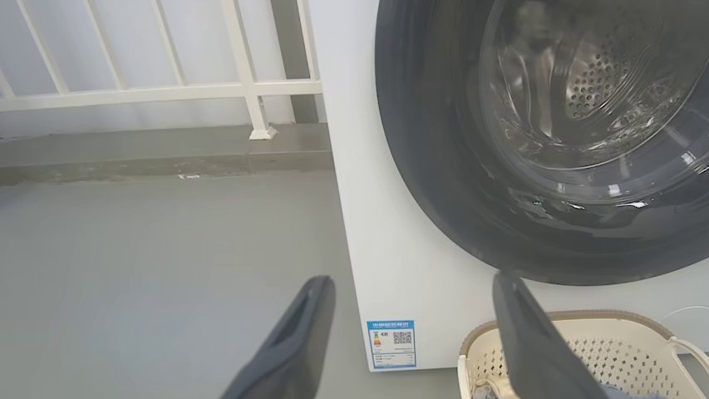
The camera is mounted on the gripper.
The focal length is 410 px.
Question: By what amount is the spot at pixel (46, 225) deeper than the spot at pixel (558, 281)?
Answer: Around 68 cm.

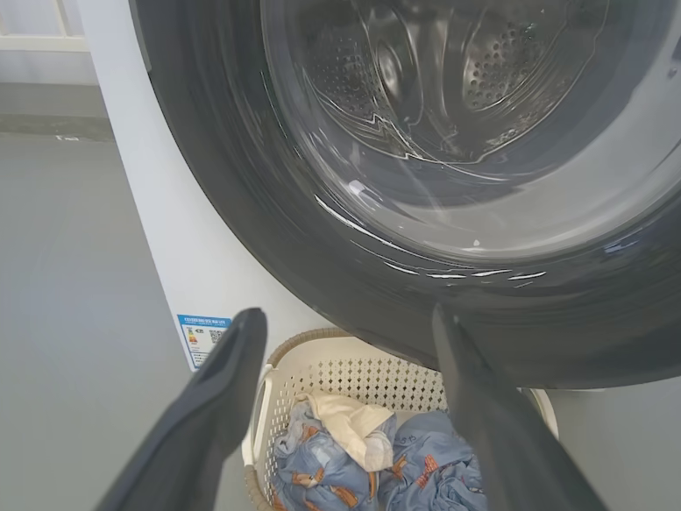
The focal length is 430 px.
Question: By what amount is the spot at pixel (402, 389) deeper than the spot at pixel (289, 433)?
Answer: Around 8 cm.

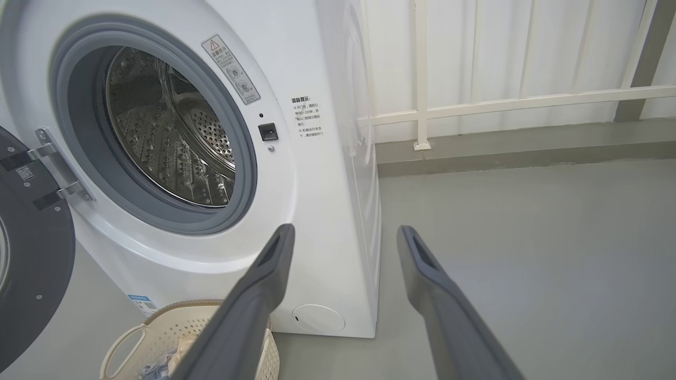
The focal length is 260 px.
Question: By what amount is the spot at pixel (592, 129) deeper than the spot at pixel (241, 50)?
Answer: Around 74 cm.

